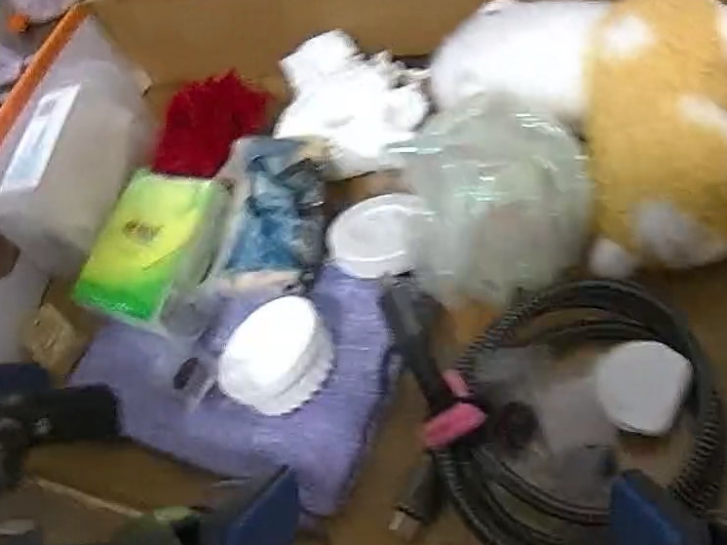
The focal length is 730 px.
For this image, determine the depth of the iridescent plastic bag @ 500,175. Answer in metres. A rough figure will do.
0.21 m
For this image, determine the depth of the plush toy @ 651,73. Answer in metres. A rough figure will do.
0.22 m
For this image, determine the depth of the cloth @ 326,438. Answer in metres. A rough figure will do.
0.23 m
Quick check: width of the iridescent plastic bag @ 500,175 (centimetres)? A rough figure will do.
5 cm
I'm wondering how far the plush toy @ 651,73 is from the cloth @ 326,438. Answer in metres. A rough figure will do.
0.16 m
